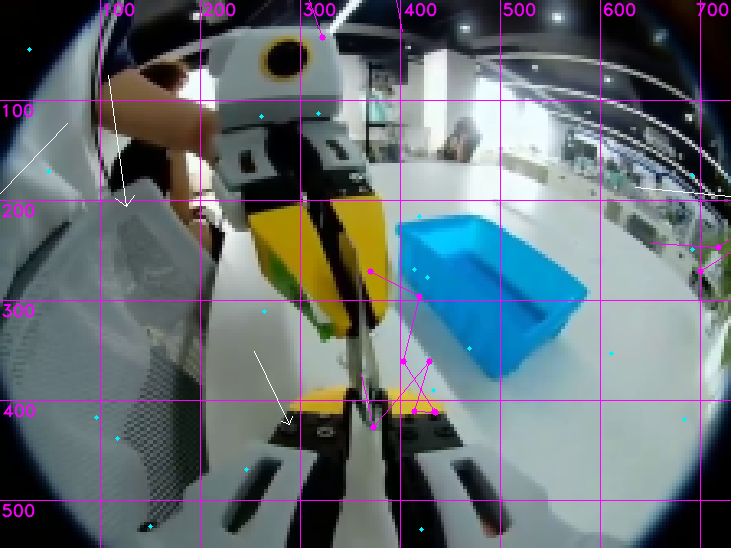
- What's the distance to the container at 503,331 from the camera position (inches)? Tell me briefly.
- About 5.2 inches from the camera.
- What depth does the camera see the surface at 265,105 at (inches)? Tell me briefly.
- 4.0 inches, roughly.
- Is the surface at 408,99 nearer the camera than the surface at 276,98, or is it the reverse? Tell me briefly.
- Should be the surface at 276,98.
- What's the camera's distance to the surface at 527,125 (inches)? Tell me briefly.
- It's roughly 138.9 inches from the lens.
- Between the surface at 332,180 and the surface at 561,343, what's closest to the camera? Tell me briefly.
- Looks like the surface at 332,180.
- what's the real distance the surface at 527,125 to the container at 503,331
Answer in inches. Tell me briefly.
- The distance is about 229.3 inches.
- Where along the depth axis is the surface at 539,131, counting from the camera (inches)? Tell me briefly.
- It's about 141.3 inches away.
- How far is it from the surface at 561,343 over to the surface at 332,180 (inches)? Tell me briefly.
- About 9.2 inches apart.
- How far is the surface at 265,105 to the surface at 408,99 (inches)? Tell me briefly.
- Close to 176.3 inches.
